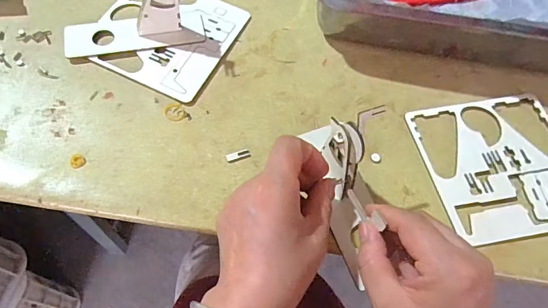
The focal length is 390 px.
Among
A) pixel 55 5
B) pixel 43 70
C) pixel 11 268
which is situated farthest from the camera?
pixel 11 268

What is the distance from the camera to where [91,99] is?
1.255ft

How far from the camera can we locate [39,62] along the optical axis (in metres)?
0.398

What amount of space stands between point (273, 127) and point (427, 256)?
19.1cm

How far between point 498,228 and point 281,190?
225 mm

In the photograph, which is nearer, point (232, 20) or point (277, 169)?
point (277, 169)

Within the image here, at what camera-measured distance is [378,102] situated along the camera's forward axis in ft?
1.386

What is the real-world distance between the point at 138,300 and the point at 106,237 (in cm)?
18.7

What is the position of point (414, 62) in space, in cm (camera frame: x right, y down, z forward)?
(15.1, -9.9, 45.6)

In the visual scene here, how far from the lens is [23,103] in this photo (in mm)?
370

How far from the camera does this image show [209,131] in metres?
0.382

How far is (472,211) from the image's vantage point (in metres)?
0.372

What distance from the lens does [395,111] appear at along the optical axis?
1.376 feet

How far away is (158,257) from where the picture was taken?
1.014 m

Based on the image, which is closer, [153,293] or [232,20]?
[232,20]

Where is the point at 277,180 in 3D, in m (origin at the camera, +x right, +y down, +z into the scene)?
(0.002, 0.018, 0.264)

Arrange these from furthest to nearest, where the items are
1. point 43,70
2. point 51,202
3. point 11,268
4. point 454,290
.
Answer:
point 11,268
point 43,70
point 51,202
point 454,290

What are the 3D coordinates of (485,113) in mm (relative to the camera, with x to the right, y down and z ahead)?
(214, -40, 428)

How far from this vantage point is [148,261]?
100.8 centimetres

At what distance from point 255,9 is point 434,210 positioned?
0.962 feet

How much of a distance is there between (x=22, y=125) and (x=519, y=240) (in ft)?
1.529

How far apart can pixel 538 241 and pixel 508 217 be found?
0.098 feet

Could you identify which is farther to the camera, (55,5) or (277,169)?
(55,5)
